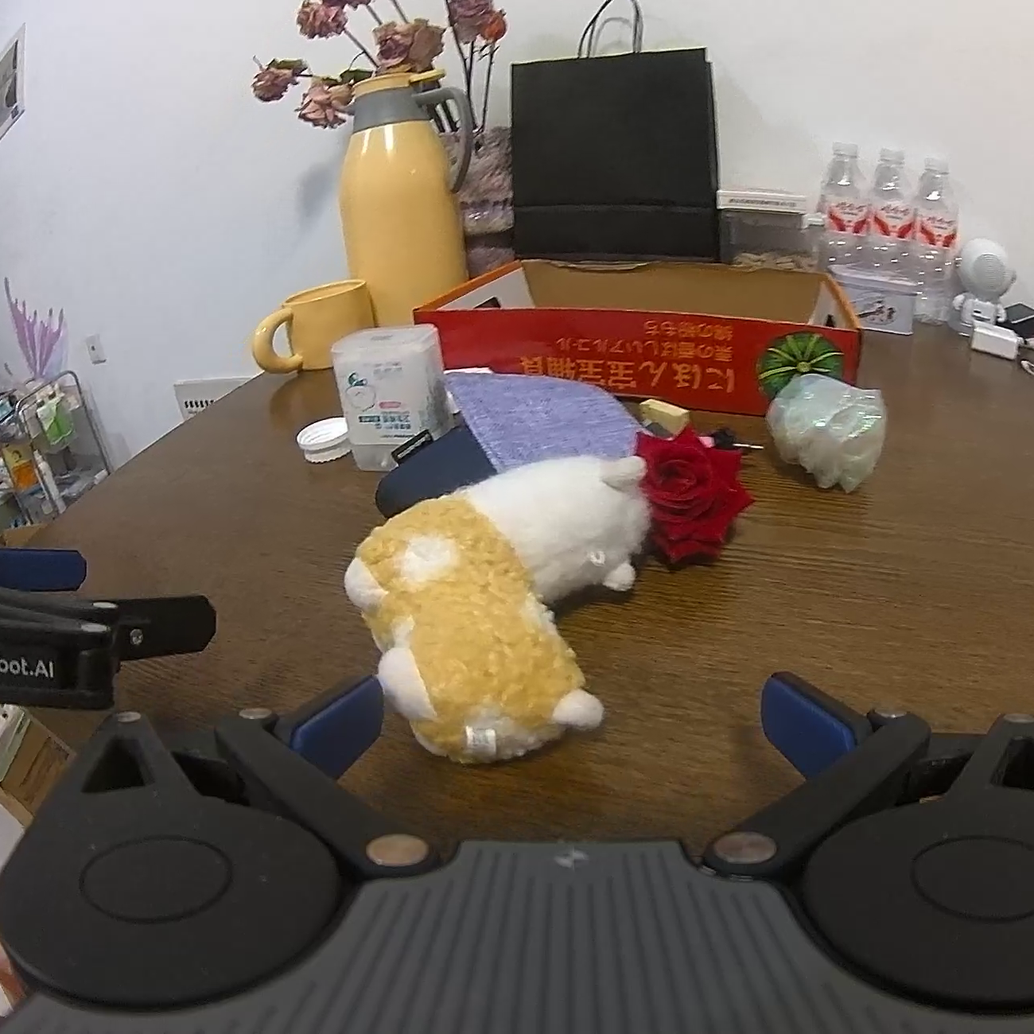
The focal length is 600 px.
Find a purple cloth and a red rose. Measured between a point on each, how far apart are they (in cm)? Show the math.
Purple cloth: pixel (525, 417), depth ≈ 31.8 cm
Red rose: pixel (693, 490), depth ≈ 23.8 cm
Difference across the image ≈ 8.7 cm
Depth difference = 31.8 - 23.8 = 8.0 cm
Distance = sqrt(difference across the image^2 + depth difference^2) = sqrt(8.7^2 + 8.0^2) = 11.8 cm
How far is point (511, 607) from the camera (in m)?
0.177
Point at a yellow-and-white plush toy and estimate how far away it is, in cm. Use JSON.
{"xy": [454, 583], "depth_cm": 18.1}
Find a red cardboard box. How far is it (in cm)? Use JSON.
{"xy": [675, 332], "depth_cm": 37.3}
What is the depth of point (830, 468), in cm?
29.0
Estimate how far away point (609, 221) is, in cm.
63.9
